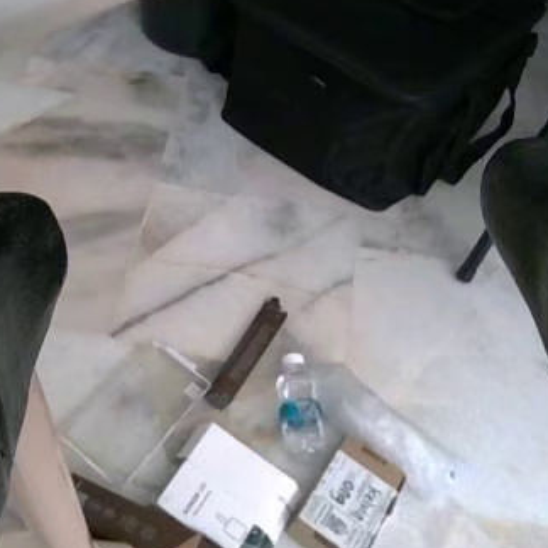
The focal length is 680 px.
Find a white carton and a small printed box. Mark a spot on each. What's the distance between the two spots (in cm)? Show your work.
White carton: pixel (229, 486), depth ≈ 73.3 cm
Small printed box: pixel (345, 501), depth ≈ 72.8 cm
Difference across the image ≈ 12.7 cm
Depth difference = 73.3 − 72.8 = 0.5 cm
Distance = √(difference across the image² + depth difference²) = √(12.7² + 0.5²) = 12.7 cm
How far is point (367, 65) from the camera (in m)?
0.924
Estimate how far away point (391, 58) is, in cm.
93.9
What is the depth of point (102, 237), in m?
0.981
